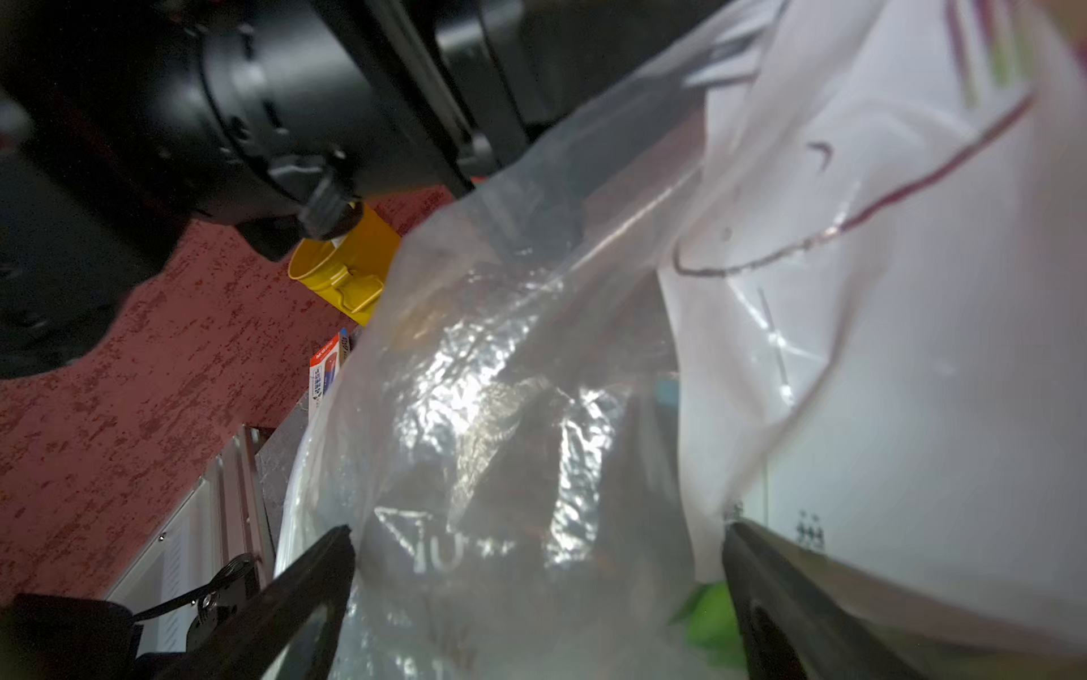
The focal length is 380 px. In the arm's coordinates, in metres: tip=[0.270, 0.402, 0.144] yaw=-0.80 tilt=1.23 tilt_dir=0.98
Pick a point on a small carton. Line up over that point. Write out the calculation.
Small carton: at (326, 362)
Going straight down, the gripper lands at: (676, 611)
Error right in the picture ≈ -0.339 m
Error up in the picture ≈ 0.238 m
Picture right, in the arm's axes = (cos(yaw), sin(yaw)) = (cos(-0.80), sin(-0.80)) = (0.697, -0.717)
Picture up, in the arm's axes = (-sin(yaw), cos(yaw)) = (0.717, 0.697)
Move = error right × picture right + error up × picture up = -0.339 × (0.697, -0.717) + 0.238 × (0.717, 0.697) = (-0.066, 0.409) m
New position = tip + move = (0.270, 0.402) + (-0.066, 0.409) = (0.204, 0.811) m
Distance to move = √((-0.066)² + 0.409²) = 0.414 m
Lined up already (within 0.02 m)? 0.414 ≥ 0.02, so no
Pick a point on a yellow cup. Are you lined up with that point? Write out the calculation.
Yellow cup: at (341, 272)
Going straight down, the gripper lands at: (676, 611)
Error right in the picture ≈ -0.200 m
Error up in the picture ≈ 0.222 m
Picture right, in the arm's axes = (cos(yaw), sin(yaw)) = (cos(-0.80), sin(-0.80)) = (0.697, -0.717)
Picture up, in the arm's axes = (-sin(yaw), cos(yaw)) = (0.717, 0.697)
Move = error right × picture right + error up × picture up = -0.200 × (0.697, -0.717) + 0.222 × (0.717, 0.697) = (0.020, 0.298) m
New position = tip + move = (0.270, 0.402) + (0.020, 0.298) = (0.290, 0.700) m
Distance to move = √(0.020² + 0.298²) = 0.299 m
Lined up (within 0.02 m)? 0.299 ≥ 0.02, so no
